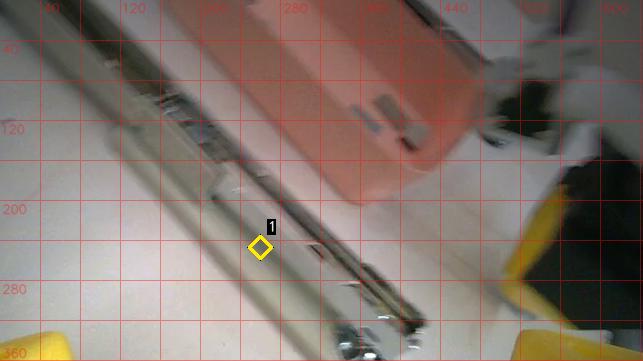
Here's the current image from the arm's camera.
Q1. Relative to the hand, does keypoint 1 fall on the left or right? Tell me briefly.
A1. In this image, keypoint 1 sits on the gripper's left.

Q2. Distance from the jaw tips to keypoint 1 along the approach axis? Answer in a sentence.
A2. In the pointing direction, the distance still to close between the jaws and keypoint 1 is 77 mm.

